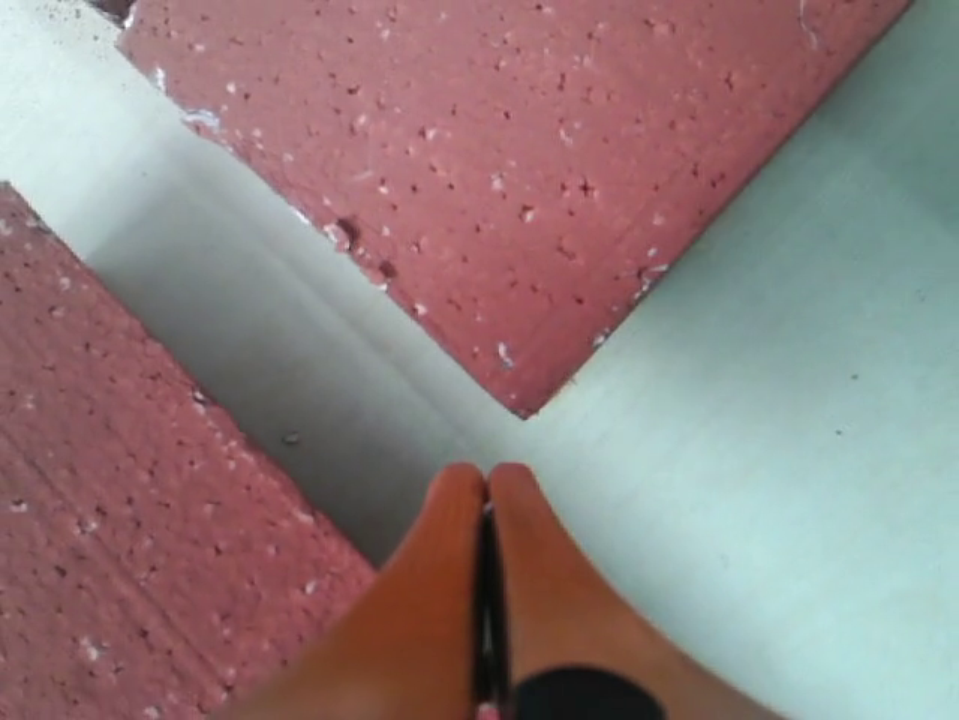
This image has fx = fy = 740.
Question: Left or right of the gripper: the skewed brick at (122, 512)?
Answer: Left

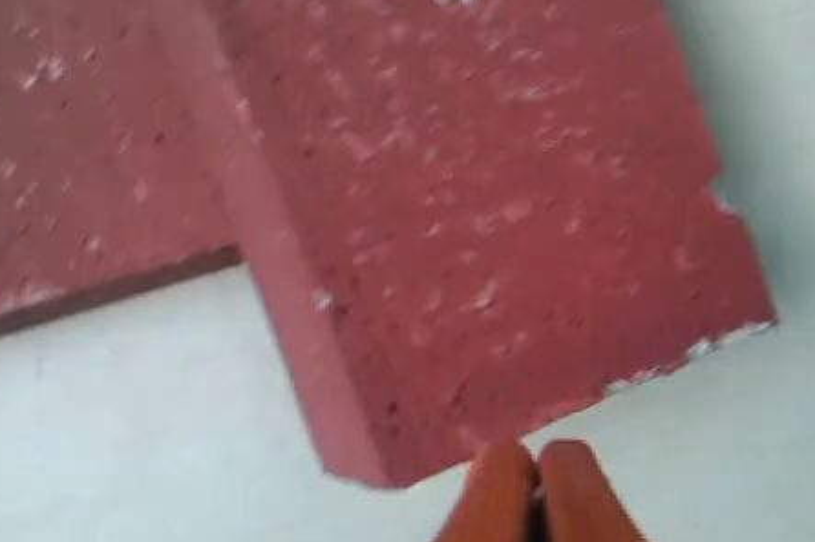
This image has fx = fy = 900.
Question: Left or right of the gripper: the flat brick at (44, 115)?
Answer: Left

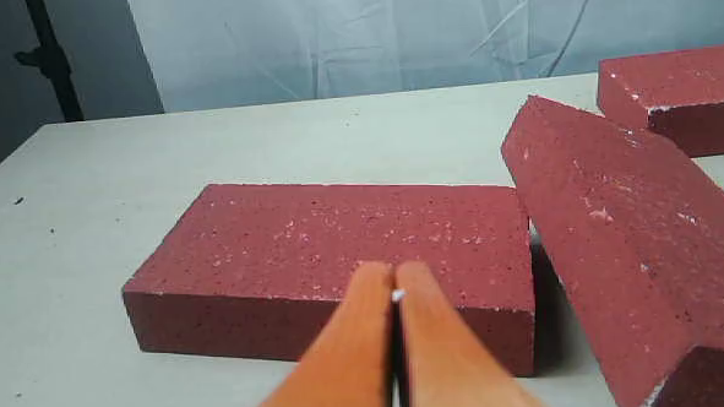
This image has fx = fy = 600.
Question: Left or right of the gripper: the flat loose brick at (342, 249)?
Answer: Left

